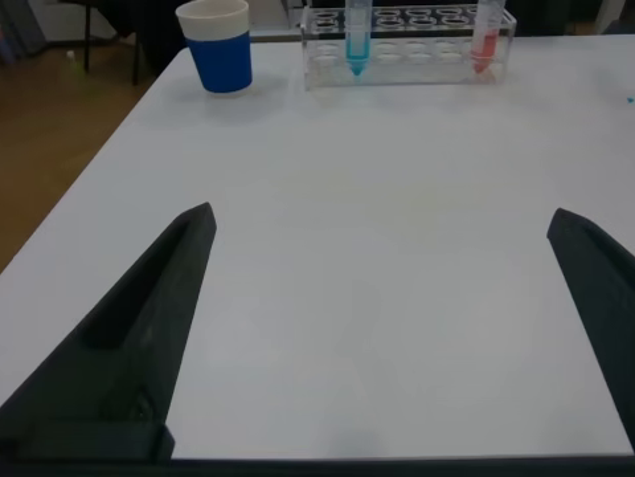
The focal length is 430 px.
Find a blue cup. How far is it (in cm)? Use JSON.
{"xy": [212, 19], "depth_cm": 42.9}
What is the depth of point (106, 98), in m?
2.153
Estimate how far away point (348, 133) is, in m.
0.432
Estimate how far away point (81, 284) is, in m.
0.295
